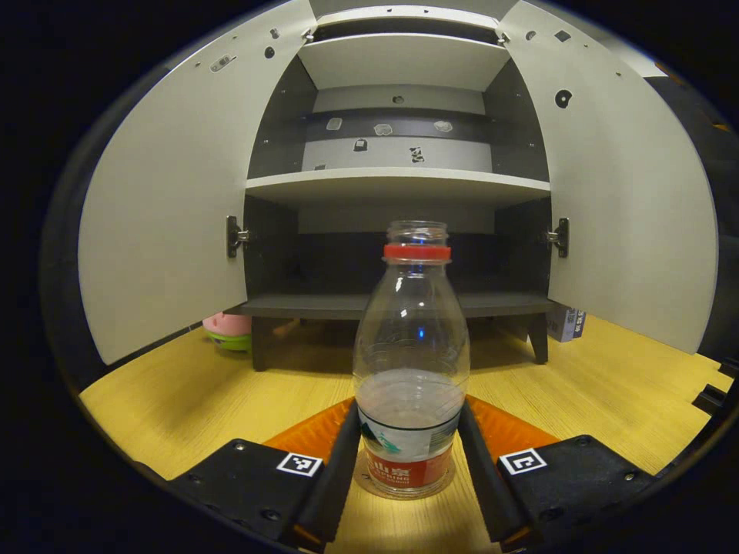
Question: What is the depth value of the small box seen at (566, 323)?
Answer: 36.4 cm from the camera.

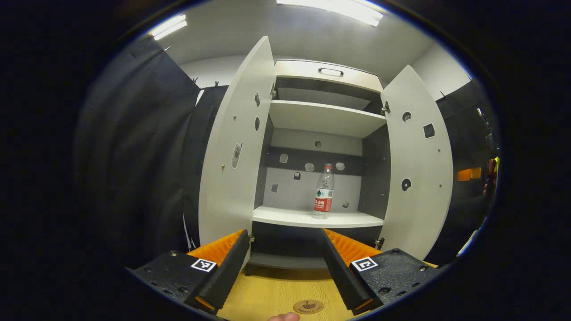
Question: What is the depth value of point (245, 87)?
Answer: 23.7 cm from the camera.

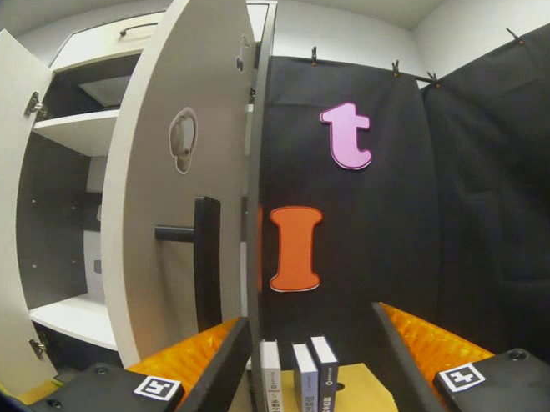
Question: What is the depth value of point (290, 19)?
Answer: 140.7 cm from the camera.

